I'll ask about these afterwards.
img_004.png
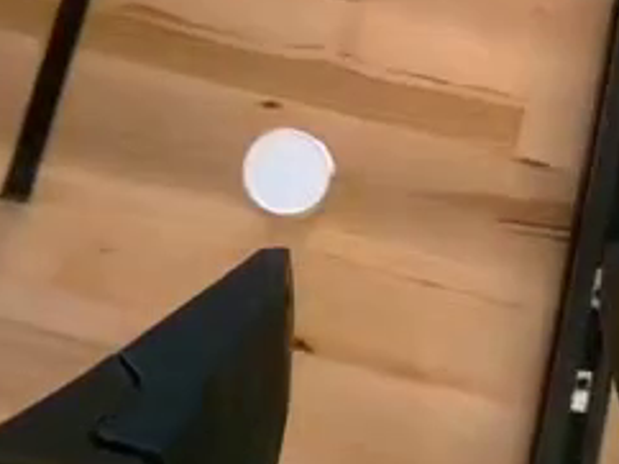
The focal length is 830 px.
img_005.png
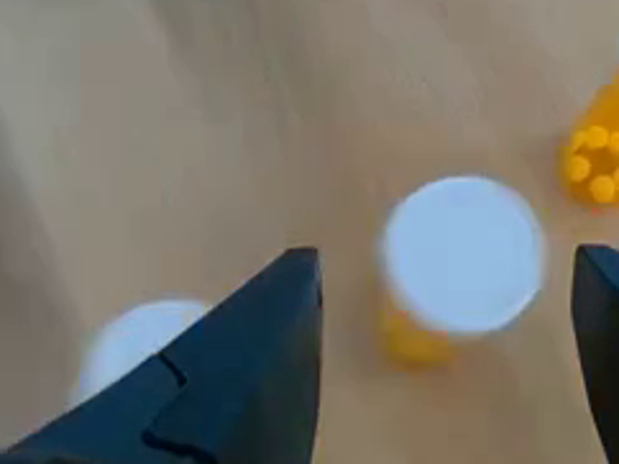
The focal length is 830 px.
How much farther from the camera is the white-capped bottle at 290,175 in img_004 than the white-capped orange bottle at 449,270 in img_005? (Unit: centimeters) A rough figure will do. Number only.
18
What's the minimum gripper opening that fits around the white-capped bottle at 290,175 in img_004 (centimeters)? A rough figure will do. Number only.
3
